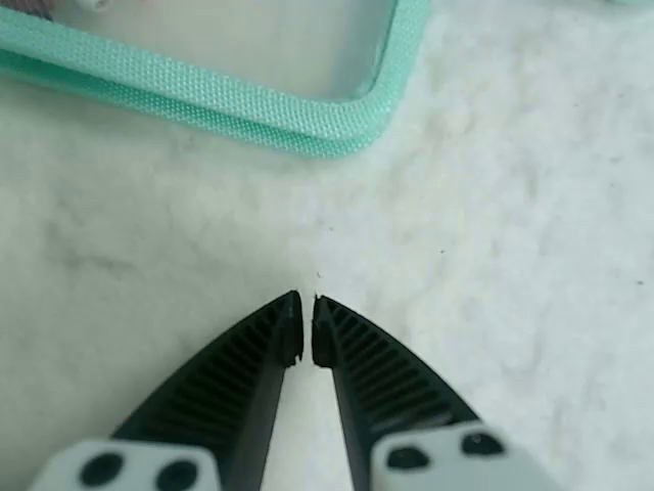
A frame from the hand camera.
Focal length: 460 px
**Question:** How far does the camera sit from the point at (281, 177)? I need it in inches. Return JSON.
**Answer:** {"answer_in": 6.6}

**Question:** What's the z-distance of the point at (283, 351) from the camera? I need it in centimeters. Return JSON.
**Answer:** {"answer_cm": 12.5}

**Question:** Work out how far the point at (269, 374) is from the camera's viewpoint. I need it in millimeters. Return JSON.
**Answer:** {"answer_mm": 113}

